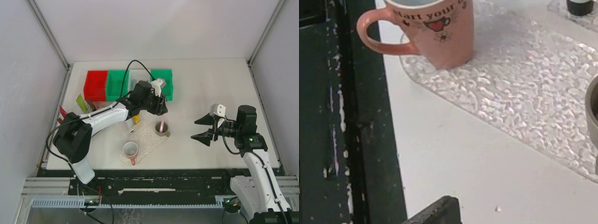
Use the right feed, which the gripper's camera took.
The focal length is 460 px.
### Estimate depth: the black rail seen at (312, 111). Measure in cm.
45.7 cm

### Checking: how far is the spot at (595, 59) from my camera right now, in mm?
418 mm

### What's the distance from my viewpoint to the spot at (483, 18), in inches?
18.8 in

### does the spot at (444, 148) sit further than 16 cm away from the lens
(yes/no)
Yes

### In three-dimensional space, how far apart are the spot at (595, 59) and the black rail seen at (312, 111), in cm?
26.1 cm

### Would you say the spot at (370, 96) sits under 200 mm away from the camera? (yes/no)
No

